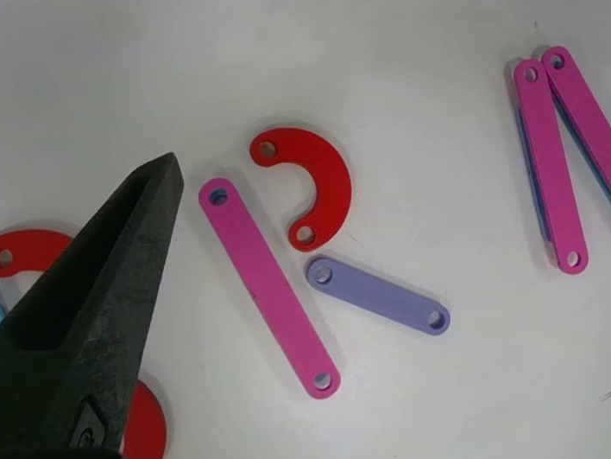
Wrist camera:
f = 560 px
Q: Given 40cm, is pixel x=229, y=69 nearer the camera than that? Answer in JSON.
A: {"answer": true}
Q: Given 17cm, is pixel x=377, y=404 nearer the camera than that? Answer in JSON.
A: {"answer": false}
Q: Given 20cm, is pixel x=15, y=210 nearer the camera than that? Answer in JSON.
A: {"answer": false}
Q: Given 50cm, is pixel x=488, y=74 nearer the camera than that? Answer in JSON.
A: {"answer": true}
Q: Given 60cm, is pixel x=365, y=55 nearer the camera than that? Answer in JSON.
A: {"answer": true}
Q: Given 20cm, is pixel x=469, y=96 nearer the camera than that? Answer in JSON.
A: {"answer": false}
